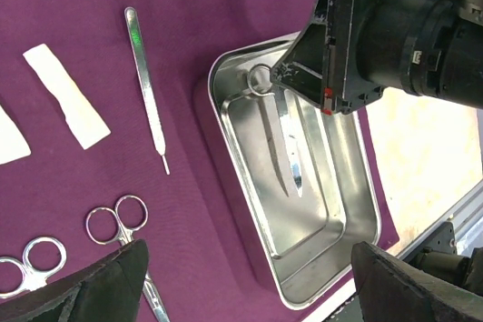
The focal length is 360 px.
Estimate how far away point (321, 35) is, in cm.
26.5
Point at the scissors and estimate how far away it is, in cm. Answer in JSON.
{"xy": [34, 277], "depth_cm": 24.7}
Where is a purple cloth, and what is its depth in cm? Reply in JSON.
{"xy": [228, 320], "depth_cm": 34.7}
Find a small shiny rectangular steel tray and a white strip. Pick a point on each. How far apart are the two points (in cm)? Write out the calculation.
Small shiny rectangular steel tray: pixel (299, 236), depth: about 39.2 cm
White strip: pixel (89, 127), depth: about 25.8 cm
Offset across the image: about 19.5 cm
Depth offset = 39.2 - 25.8 = 13.4 cm
Straight-line distance = sqrt(offset across the image^2 + depth offset^2) = sqrt(19.5^2 + 13.4^2) = 23.7 cm
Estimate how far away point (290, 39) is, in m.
0.315
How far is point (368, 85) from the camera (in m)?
0.257
